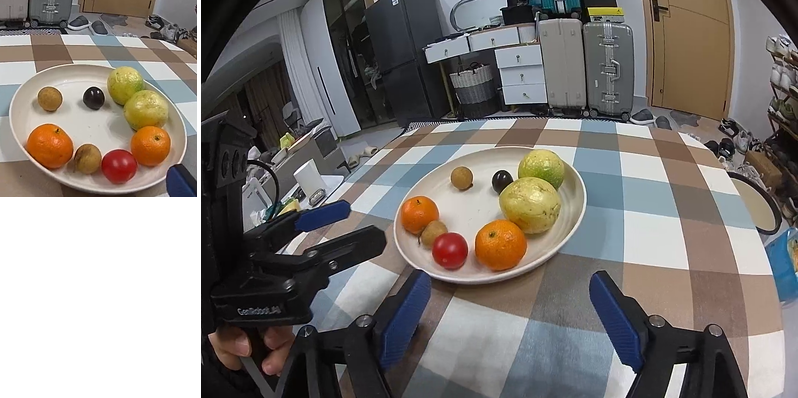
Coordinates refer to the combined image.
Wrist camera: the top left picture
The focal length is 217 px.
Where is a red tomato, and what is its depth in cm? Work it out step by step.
Position in the image: (118, 166)
Edges: (105, 176), (133, 155)
Apparent span = √((133 − 105)² + (176 − 155)²) = 35 px
Physical span ≈ 3.2 cm
Distance = focal length × physical span / apparent span = 217 × 3.2 / 35 = 19.8 cm
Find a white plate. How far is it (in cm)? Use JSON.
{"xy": [181, 141], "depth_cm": 22.8}
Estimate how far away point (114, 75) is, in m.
0.283
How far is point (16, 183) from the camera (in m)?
0.192
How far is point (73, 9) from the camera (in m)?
2.362
